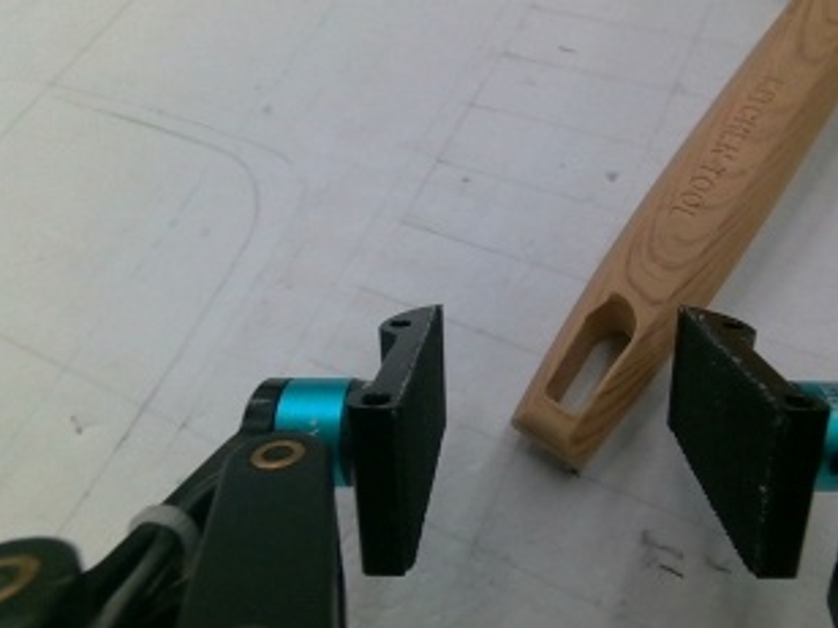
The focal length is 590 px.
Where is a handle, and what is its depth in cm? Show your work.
Pixel: (706, 207)
Edges: (654, 188), (745, 248)
Apparent span = sqrt((745 - 654)^2 + (248 - 188)^2) = 109 px
True span ≈ 2.1 cm
Depth = focal length * true span / apparent span = 590 * 2.1 / 109 = 11.4 cm
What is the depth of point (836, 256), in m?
0.125
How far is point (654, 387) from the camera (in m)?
0.118
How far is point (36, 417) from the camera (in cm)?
13.3
